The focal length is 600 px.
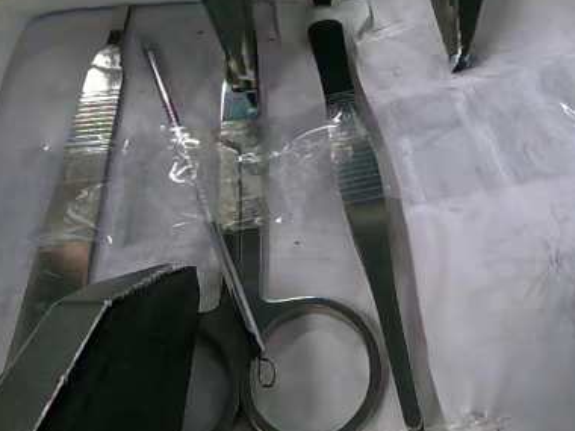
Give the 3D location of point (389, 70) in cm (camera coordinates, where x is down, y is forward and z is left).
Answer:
(-3.6, 14.8, -2.5)

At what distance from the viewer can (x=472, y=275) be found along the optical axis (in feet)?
0.35

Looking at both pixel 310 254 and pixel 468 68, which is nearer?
pixel 310 254

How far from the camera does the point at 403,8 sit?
16.4cm

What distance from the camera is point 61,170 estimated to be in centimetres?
13.2

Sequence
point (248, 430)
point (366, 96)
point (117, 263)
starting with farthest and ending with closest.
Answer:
point (366, 96), point (117, 263), point (248, 430)

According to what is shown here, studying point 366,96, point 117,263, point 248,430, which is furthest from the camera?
point 366,96

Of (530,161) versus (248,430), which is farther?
(530,161)

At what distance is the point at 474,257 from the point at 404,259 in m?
0.01

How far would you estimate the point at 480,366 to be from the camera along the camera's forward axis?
0.10 meters

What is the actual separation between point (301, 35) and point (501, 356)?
0.10 m

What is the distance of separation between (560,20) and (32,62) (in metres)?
0.13

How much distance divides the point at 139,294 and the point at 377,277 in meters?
0.04

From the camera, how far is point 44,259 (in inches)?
4.53

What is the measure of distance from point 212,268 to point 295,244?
0.055ft

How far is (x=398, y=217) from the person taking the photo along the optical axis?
116 mm

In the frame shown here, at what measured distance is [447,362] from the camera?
9.7 cm

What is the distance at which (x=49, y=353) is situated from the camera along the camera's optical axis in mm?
65

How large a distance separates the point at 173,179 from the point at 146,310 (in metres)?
0.05

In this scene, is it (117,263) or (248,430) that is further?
(117,263)

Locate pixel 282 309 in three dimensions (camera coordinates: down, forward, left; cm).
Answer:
(1.7, 10.6, 0.1)

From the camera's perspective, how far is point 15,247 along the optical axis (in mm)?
118

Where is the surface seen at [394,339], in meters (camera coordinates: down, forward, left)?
(0.021, 0.098, -0.018)
